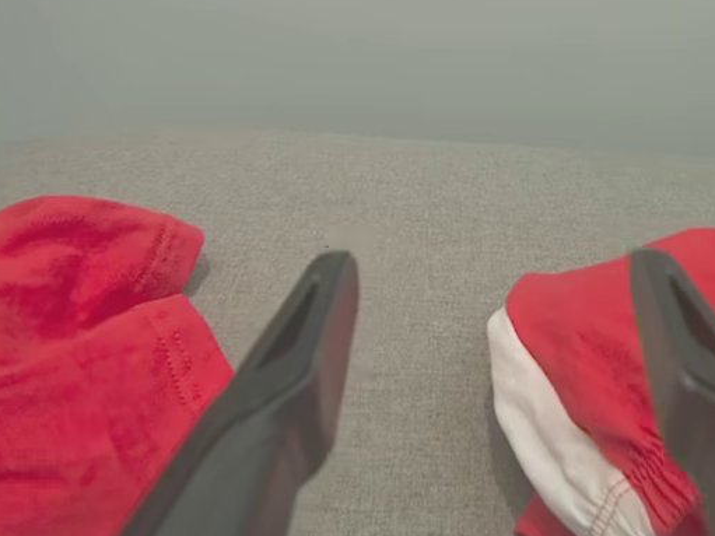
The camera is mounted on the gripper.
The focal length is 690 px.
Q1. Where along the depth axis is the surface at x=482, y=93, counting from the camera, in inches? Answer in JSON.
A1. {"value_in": 27.1}

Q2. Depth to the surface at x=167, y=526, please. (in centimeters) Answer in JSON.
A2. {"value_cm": 6.8}

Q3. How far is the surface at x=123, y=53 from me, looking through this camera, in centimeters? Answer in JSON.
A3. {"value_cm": 72.7}

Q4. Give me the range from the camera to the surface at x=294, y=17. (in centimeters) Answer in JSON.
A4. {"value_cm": 67.4}

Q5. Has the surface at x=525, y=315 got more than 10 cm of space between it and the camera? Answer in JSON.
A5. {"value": true}

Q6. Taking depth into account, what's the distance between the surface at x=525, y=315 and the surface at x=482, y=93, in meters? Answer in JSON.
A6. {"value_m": 0.519}

